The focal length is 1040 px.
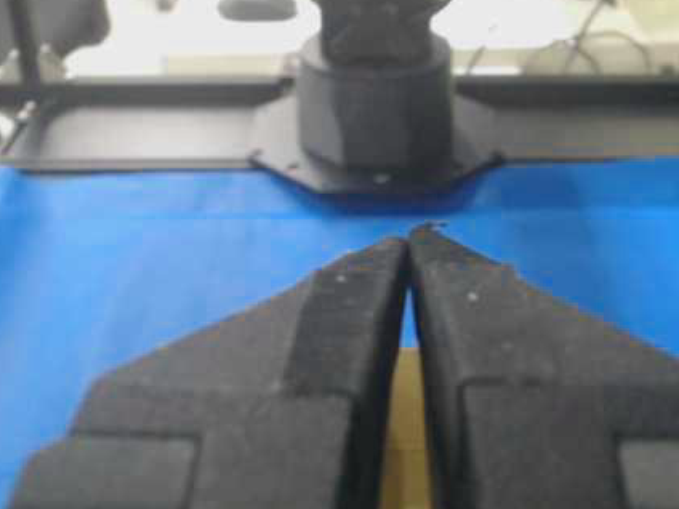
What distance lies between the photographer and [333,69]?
62.5 centimetres

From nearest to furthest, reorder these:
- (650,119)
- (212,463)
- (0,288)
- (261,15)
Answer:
1. (212,463)
2. (0,288)
3. (650,119)
4. (261,15)

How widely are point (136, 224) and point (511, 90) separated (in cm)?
30.8

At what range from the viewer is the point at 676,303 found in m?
0.53

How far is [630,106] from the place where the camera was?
770 mm

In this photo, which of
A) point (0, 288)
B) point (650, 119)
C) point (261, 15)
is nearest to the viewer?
point (0, 288)

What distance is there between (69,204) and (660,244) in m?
0.36

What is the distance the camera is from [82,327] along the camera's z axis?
0.54 metres

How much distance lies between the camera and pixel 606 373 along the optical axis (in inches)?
3.81

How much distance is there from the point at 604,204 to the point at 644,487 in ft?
1.84

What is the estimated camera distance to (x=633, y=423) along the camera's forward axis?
8.6 centimetres

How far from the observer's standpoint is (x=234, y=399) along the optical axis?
9.3 centimetres

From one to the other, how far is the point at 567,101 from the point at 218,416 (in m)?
0.71

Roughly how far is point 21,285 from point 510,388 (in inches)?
20.32

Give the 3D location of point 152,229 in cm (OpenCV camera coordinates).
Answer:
(-11.1, -1.5, 62.4)

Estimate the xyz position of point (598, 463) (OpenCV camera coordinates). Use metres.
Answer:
(0.020, 0.016, 0.080)

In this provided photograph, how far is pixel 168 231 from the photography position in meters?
0.62

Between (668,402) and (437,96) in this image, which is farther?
(437,96)

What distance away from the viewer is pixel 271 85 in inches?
31.48

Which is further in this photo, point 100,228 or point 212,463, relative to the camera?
point 100,228

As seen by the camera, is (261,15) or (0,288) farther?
(261,15)

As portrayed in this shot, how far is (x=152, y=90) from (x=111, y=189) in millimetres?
163

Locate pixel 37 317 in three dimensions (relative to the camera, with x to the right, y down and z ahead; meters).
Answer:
(-0.158, 0.033, 0.549)
